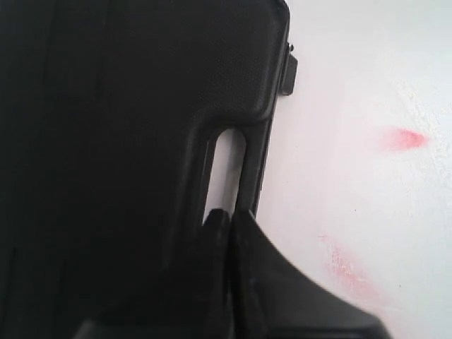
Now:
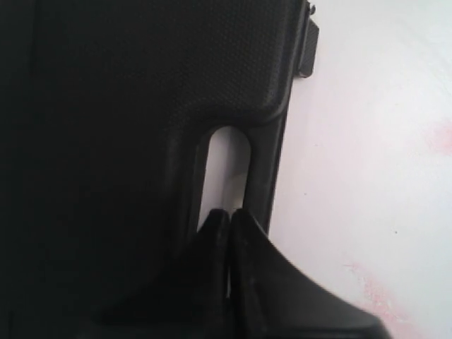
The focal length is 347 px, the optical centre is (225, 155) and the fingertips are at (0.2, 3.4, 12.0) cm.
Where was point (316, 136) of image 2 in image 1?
[296, 139]
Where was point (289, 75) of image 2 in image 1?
[273, 88]
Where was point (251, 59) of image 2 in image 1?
[246, 75]
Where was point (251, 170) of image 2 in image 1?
[245, 162]
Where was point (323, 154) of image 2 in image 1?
[301, 152]
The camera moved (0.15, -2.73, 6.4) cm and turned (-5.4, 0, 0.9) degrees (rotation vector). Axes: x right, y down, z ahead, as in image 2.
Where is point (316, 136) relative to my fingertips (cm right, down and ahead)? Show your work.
Match in image 1: (296, 139)
Lens distortion: small
Without the rotation = (296, 139) rotated by (5.4, 0, -0.9) degrees = (296, 105)
Shift in y = 105 - 136 = -31 px
Pixels from centre = 105 - 155 = -50 px
Depth = (focal length · move down - pixels from centre · move ahead) / shift = (347 · (-2.73) - (-50) · 6.4) / (-31) = (-947.31 - (-320)) / (-31) = -627.31 / (-31) = 20.2 cm
Right of the camera = (x - centre x) · depth / focal length = (316 - 225) · 20.2 / 347 = 5.3 cm
Down from the camera = (y - centre y) · depth / focal length = (136 - 155) · 20.2 / 347 = -1.1 cm
From the fingertips = (right, down, depth) - fingertips = (5.3, -1.1, 20.2) - (0.2, 3.4, 12.0) = (5.1, -4.5, 8.2) cm
If I closed now, would that point be between the fingertips? no
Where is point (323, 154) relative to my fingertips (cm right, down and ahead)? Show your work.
Match in image 1: (301, 152)
Lens distortion: small
Without the rotation = (301, 152) rotated by (5.4, 0, -0.9) degrees = (301, 118)
Shift in y = 118 - 154 = -36 px
Pixels from centre = 118 - 155 = -37 px
Depth = (focal length · move down - pixels from centre · move ahead) / shift = (347 · (-2.73) - (-37) · 6.4) / (-36) = (-947.31 - (-236.8)) / (-36) = -710.51 / (-36) = 19.7 cm
Right of the camera = (x - centre x) · depth / focal length = (323 - 225) · 19.7 / 347 = 5.6 cm
Down from the camera = (y - centre y) · depth / focal length = (154 - 155) · 19.7 / 347 = -0.1 cm
From the fingertips = (right, down, depth) - fingertips = (5.6, -0.1, 19.7) - (0.2, 3.4, 12.0) = (5.4, -3.5, 7.7) cm
If I closed now, would that point be between the fingertips? no
